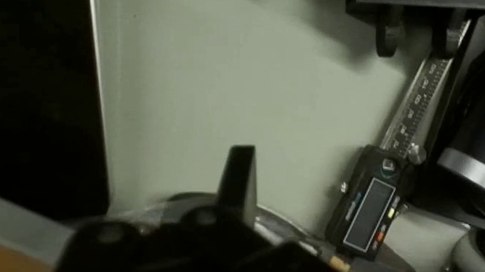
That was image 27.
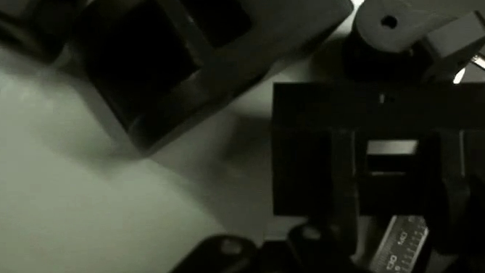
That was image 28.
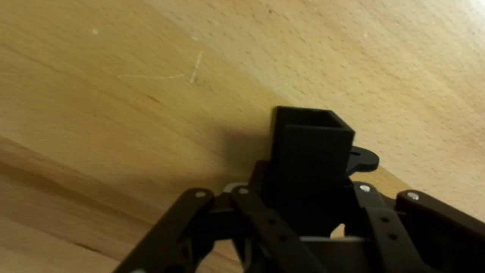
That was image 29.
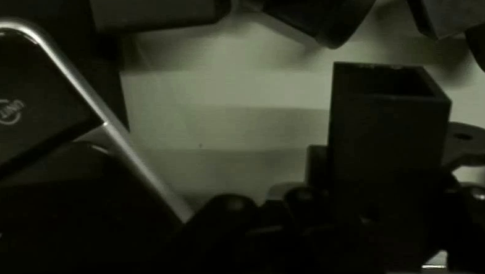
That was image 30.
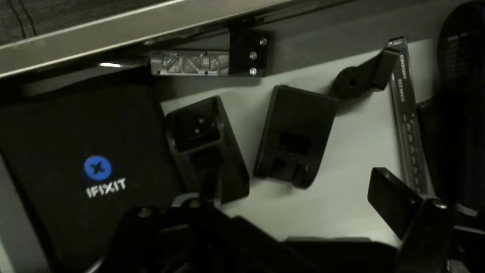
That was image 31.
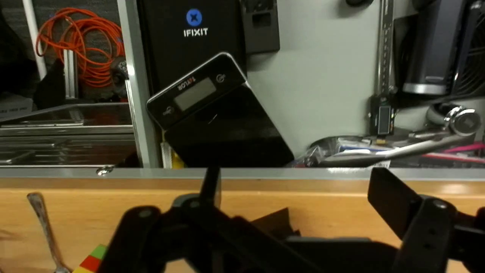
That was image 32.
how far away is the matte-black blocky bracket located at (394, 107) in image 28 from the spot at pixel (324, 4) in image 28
1.5 inches
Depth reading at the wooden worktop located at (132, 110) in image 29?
5.6 inches
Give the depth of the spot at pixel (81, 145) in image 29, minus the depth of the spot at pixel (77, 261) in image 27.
1.6 inches
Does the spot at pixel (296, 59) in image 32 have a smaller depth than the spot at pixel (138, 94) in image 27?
no
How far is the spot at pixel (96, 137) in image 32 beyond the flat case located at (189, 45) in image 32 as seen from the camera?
5.9 inches
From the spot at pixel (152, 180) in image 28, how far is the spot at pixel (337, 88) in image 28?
3.0 inches
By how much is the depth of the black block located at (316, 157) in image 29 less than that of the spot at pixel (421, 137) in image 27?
6.7 inches
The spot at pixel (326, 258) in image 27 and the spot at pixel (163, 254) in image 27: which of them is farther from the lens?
the spot at pixel (326, 258) in image 27
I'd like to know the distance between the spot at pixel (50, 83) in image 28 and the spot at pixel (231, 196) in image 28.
3.0 inches
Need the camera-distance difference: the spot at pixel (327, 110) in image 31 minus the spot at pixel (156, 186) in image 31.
-1.4 inches
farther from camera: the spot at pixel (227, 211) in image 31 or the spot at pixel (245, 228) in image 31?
the spot at pixel (227, 211) in image 31
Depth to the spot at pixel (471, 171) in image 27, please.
10.3 inches
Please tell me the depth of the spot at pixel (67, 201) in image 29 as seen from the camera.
6.2 inches
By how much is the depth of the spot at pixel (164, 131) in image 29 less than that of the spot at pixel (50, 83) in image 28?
1.9 inches
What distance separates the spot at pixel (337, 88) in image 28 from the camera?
6.6 inches
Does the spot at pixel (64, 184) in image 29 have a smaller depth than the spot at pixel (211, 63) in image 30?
yes
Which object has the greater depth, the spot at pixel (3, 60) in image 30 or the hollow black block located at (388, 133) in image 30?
the spot at pixel (3, 60) in image 30
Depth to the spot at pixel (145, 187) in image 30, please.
7.8 inches
